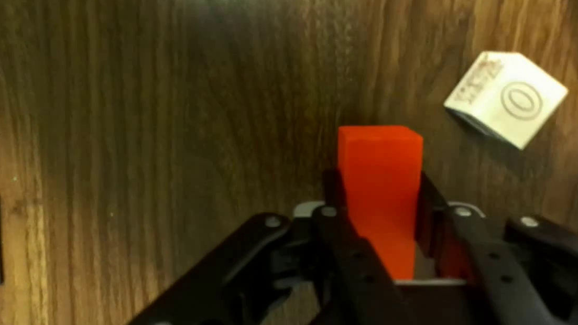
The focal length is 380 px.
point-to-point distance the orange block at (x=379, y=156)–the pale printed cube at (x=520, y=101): 0.063 m
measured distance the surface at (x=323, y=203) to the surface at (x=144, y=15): 0.111 m
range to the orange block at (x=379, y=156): 0.149 m
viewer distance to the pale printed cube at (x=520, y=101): 0.152 m
